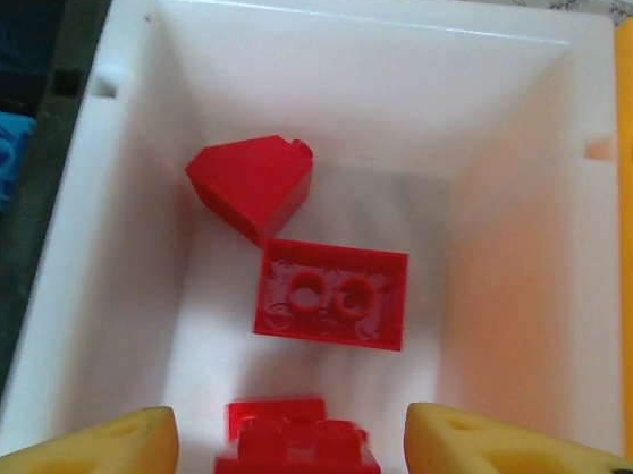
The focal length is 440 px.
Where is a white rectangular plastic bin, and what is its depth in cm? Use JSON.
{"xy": [486, 270], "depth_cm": 13.7}
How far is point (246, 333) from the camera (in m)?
0.164
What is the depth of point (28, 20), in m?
0.119
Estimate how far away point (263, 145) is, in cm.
14.9
